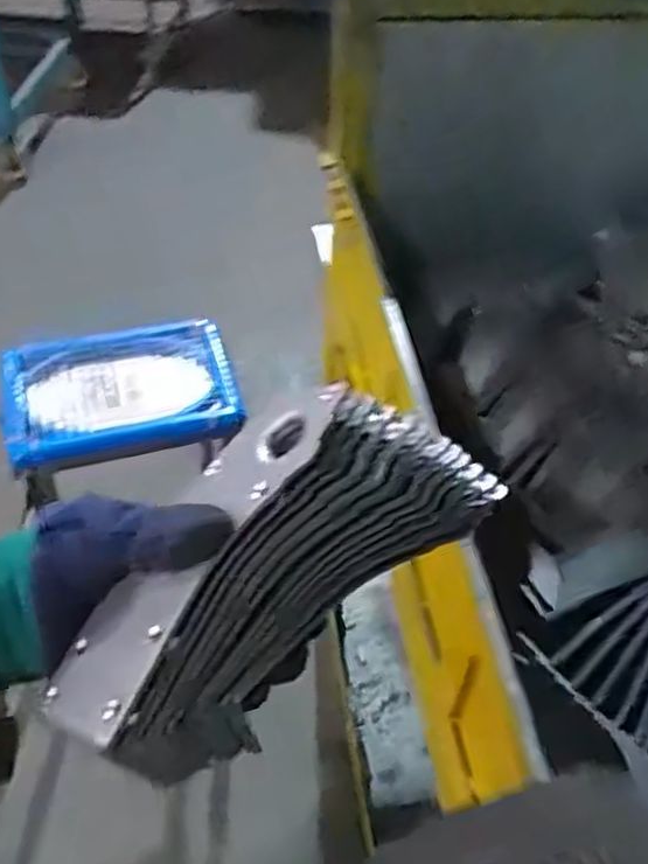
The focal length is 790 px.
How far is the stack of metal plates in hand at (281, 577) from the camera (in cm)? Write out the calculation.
Edges: (417, 420), (95, 751)
Actual span ≈ 20.2 cm
Span in pixels = √((417 − 95)² + (751 − 420)²) = 462 px
Distance from the camera = focal length × actual span ÷ span in pixels = 790 × 20.2 ÷ 462 = 34.5 cm
